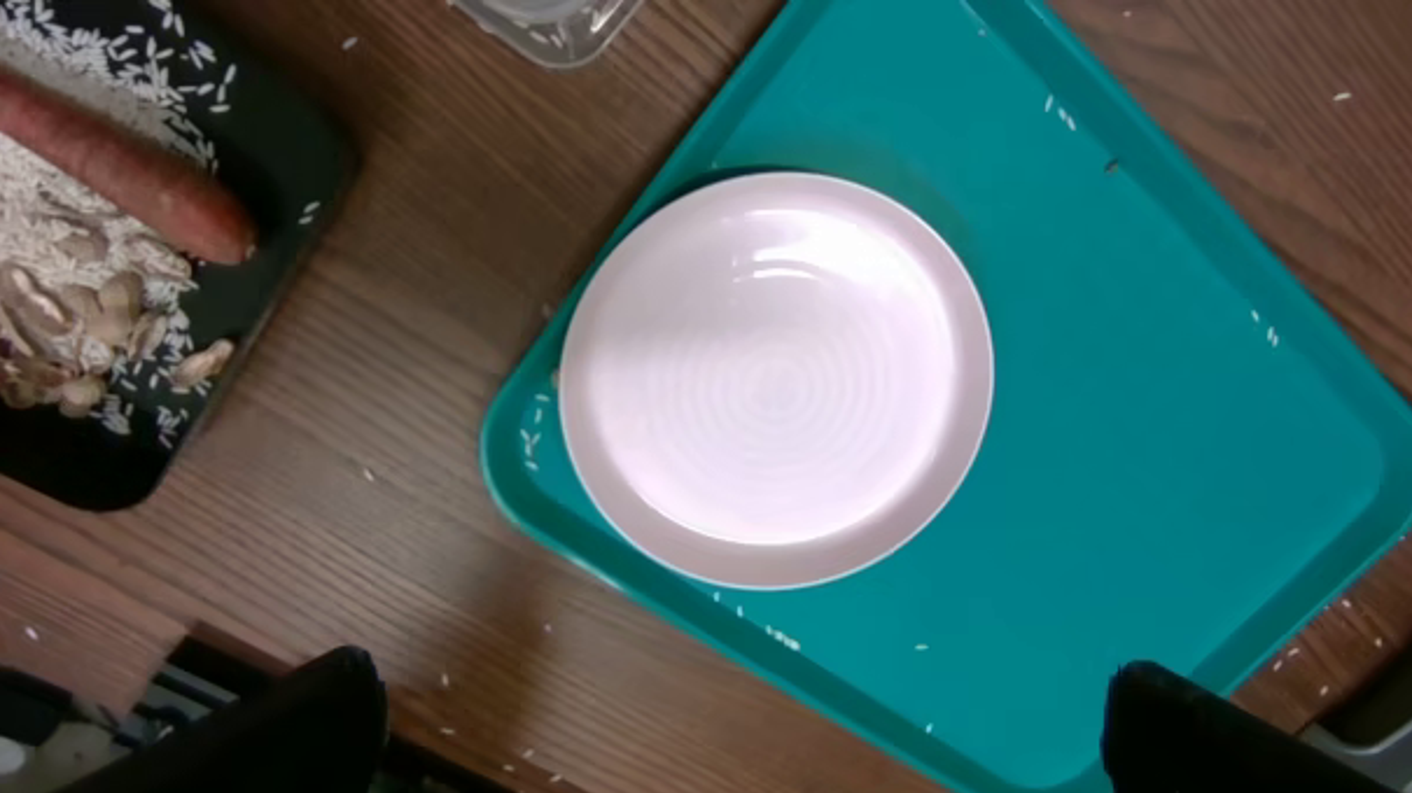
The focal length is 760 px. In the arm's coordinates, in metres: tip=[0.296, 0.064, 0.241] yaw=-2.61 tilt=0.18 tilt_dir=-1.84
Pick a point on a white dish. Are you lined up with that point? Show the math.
White dish: pixel (778, 381)
Spot straight below the gripper: (673, 315)
Offset right in the picture ≈ 0.046 m
Offset up in the picture ≈ -0.030 m
Picture right, in the arm's axes = (cos(yaw), sin(yaw)) = (cos(-2.61), sin(-2.61)) = (-0.862, -0.507)
Picture up, in the arm's axes = (-sin(yaw), cos(yaw)) = (0.507, -0.862)
Move = offset right × picture right + offset up × picture up = 0.046 × (-0.862, -0.507) + (-0.030) × (0.507, -0.862) = (-0.055, 0.003) m
Goal = tip + move = (0.296, 0.064) + (-0.055, 0.003) = (0.241, 0.067) m
Distance to move = √((-0.055)² + 0.003²) = 0.055 m
Lined up (within 0.02 m)? 0.055 ≥ 0.02, so no
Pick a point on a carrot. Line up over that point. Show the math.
Carrot: pixel (134, 173)
Spot straight below the gripper: (673, 315)
Offset right in the picture ≈ -0.184 m
Offset up in the picture ≈ 0.057 m
Picture right, in the arm's axes = (cos(yaw), sin(yaw)) = (cos(-2.61), sin(-2.61)) = (-0.862, -0.507)
Picture up, in the arm's axes = (-sin(yaw), cos(yaw)) = (0.507, -0.862)
Move = offset right × picture right + offset up × picture up = -0.184 × (-0.862, -0.507) + 0.057 × (0.507, -0.862) = (0.188, 0.044) m
Goal = tip + move = (0.296, 0.064) + (0.188, 0.044) = (0.484, 0.108) m
Distance to move = √(0.188² + 0.044²) = 0.193 m
Lined up to begin with (within 0.02 m)? 0.193 ≥ 0.02, so no
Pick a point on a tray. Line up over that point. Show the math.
Tray: pixel (1203, 476)
Spot straight below the gripper: (673, 315)
Offset right in the picture ≈ 0.268 m
Offset up in the picture ≈ -0.088 m
Picture right, in the arm's axes = (cos(yaw), sin(yaw)) = (cos(-2.61), sin(-2.61)) = (-0.862, -0.507)
Picture up, in the arm's axes = (-sin(yaw), cos(yaw)) = (0.507, -0.862)
Move = offset right × picture right + offset up × picture up = 0.268 × (-0.862, -0.507) + (-0.088) × (0.507, -0.862) = (-0.276, -0.060) m
Goal = tip + move = (0.296, 0.064) + (-0.276, -0.060) = (0.020, 0.004) m
Distance to move = √((-0.276)² + (-0.060)²) = 0.282 m
Lined up to begin with (within 0.02 m)? 0.282 ≥ 0.02, so no
